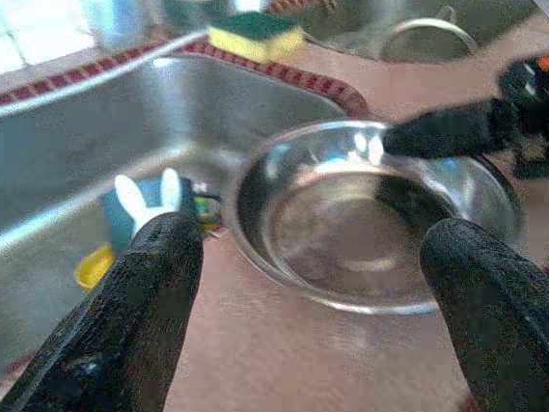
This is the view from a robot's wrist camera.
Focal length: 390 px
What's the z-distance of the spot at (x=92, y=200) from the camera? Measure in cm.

Somewhere near 49.4 cm.

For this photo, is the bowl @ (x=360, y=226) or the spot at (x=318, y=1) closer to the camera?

The bowl @ (x=360, y=226), I think.

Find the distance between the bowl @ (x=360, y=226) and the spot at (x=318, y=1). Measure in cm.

That's roughly 56.1 cm.

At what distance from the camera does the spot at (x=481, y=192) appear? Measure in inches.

8.1 in or so.

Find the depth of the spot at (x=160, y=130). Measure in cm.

I'd estimate 53.1 cm.

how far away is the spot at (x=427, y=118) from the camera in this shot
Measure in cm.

About 21.2 cm.

